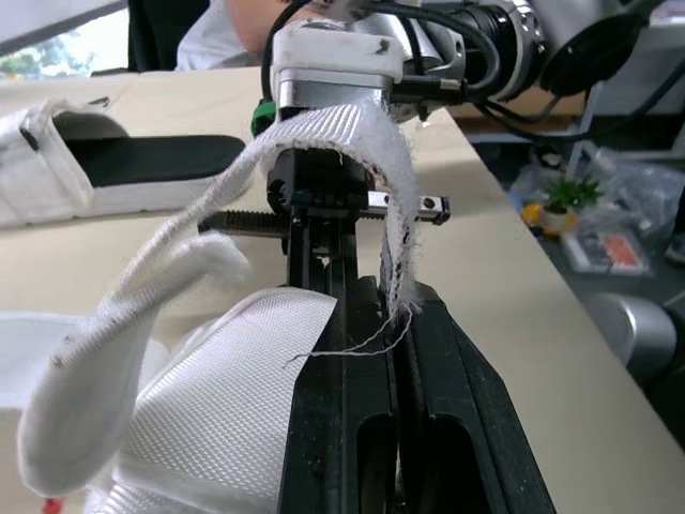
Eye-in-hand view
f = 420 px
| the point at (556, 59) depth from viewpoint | 11 inches |
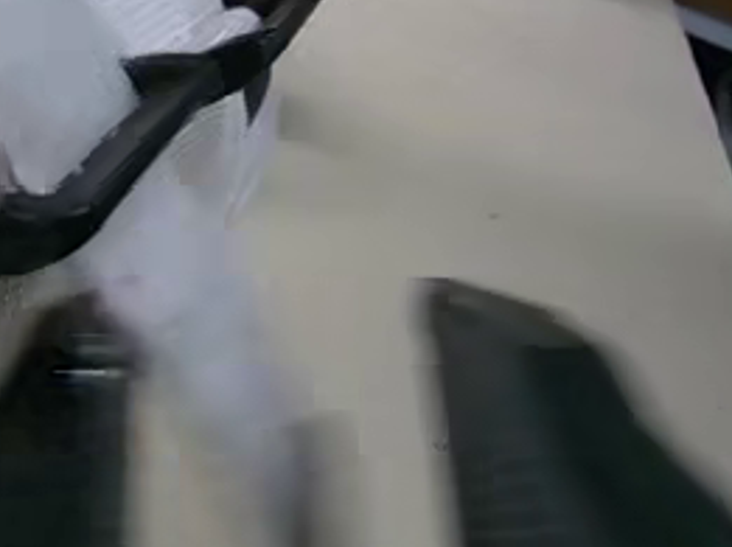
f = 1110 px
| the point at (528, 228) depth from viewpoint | 8 inches |
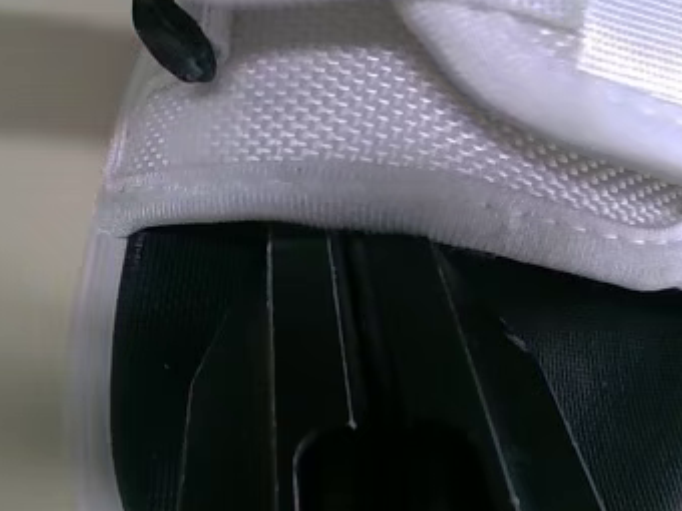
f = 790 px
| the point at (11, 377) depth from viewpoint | 4 inches |
